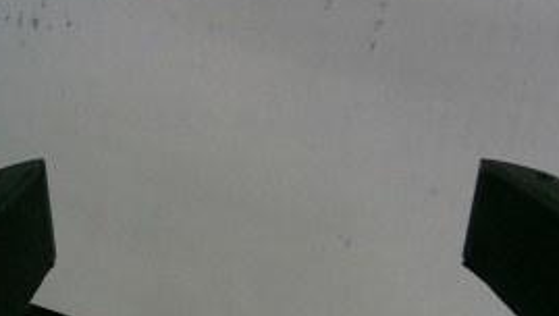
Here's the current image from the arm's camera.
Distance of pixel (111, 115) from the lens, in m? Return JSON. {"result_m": 0.26}
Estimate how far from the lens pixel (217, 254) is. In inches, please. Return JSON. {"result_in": 11}
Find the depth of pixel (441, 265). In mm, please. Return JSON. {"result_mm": 256}
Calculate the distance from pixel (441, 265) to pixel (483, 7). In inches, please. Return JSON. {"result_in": 5}
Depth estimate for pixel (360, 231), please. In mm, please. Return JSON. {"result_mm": 257}
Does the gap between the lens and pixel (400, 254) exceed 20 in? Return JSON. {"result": false}
